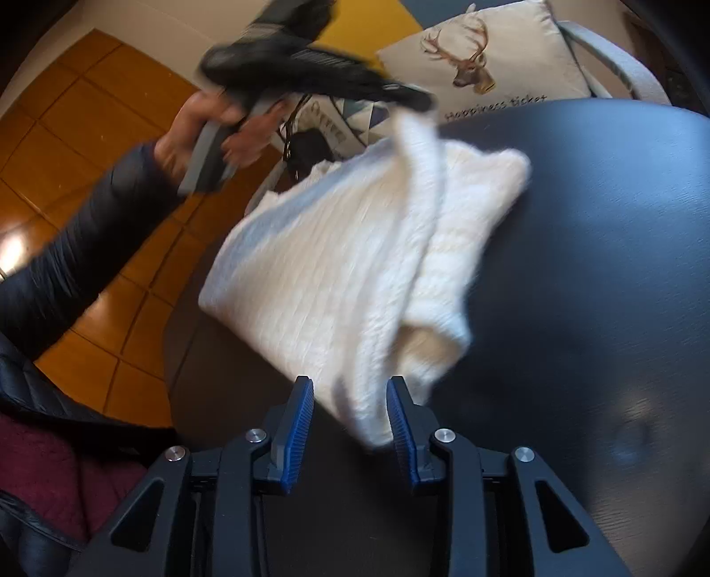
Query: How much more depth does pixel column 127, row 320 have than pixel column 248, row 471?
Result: That's about 939 mm.
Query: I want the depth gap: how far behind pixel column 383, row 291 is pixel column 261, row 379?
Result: Depth difference is 120 mm.
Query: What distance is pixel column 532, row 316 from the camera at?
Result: About 126 mm.
